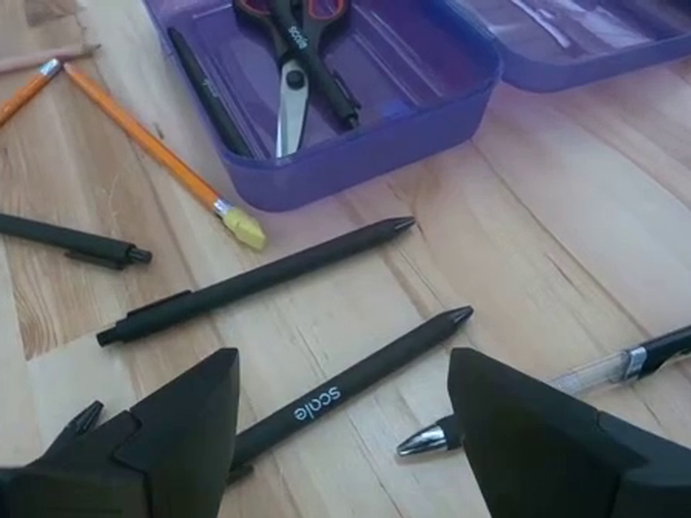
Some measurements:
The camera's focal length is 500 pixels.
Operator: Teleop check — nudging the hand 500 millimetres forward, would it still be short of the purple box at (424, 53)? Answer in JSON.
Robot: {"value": false}
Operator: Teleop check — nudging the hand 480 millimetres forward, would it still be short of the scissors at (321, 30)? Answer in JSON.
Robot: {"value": false}
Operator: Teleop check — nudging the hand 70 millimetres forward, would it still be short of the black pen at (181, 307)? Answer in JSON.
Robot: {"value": true}
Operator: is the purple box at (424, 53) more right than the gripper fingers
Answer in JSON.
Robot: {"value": true}
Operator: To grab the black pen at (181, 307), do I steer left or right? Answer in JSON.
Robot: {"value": "left"}
